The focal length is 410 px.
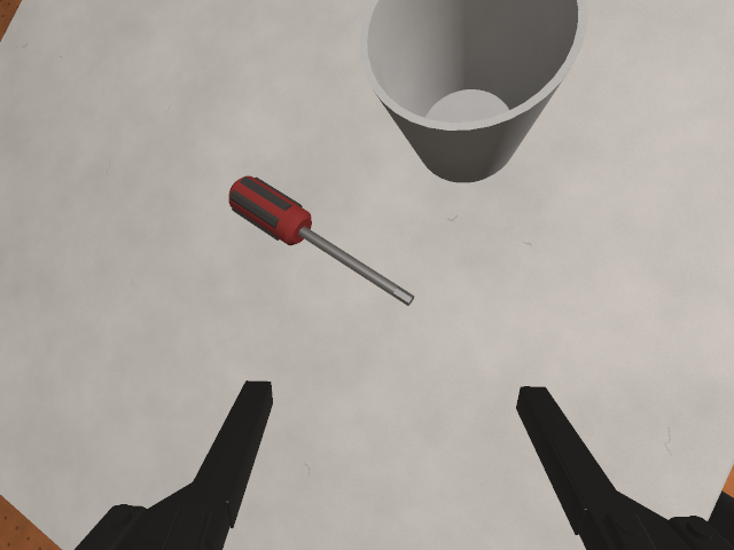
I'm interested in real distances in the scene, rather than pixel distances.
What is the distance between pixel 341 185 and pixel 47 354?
23.1cm

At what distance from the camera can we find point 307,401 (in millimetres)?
229

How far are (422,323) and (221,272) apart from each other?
0.128m

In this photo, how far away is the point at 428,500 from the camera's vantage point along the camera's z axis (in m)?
0.207

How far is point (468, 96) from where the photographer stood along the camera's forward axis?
0.747 feet

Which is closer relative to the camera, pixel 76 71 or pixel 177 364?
pixel 177 364

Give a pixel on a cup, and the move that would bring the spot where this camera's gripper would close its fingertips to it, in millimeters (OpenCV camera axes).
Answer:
(468, 73), offset (45, -147, 85)

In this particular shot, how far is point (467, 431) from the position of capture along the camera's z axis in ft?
0.679

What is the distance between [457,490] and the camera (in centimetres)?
20.4

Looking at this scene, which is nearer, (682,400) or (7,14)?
(682,400)

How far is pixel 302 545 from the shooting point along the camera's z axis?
0.218 meters

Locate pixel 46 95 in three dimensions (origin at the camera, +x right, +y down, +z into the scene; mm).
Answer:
(-245, -137, 311)

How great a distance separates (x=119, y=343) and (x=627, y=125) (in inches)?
12.74

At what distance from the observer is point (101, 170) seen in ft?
0.944

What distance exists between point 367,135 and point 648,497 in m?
0.232

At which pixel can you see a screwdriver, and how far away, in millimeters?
[296,227], 223 millimeters

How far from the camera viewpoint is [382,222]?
23.3 cm

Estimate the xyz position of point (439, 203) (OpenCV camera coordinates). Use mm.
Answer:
(41, -40, 227)

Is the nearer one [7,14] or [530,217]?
[530,217]
